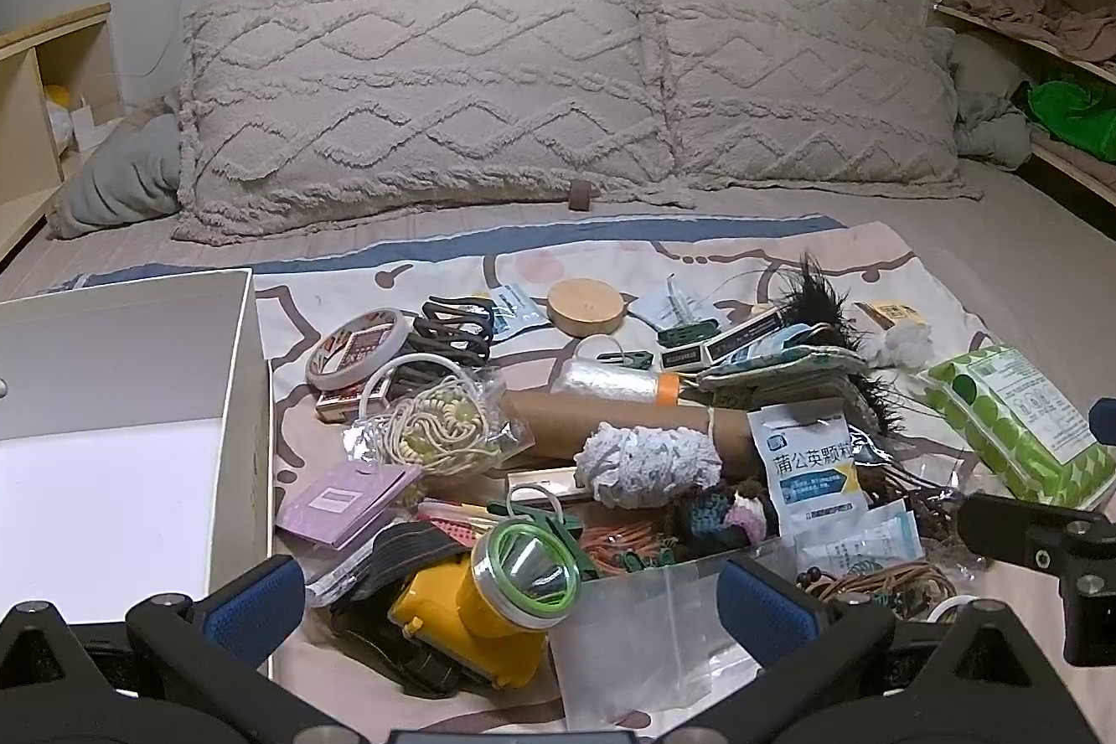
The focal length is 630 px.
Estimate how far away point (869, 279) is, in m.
0.591
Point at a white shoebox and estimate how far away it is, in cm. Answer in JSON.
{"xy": [72, 452], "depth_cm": 38.2}
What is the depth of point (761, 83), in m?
0.794
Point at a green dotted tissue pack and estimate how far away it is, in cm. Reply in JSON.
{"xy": [1030, 436], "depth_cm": 34.9}
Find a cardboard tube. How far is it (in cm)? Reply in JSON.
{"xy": [560, 421], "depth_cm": 38.6}
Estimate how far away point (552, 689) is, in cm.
28.4
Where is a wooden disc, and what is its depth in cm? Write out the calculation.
Position in the image: (584, 307)
Edges: (548, 308), (625, 308)
Size in the image = 625 - 548 = 77 px
Actual size ≈ 6.7 cm
Depth = focal length * actual size / size in the image = 630 * 6.7 / 77 = 54.8 cm
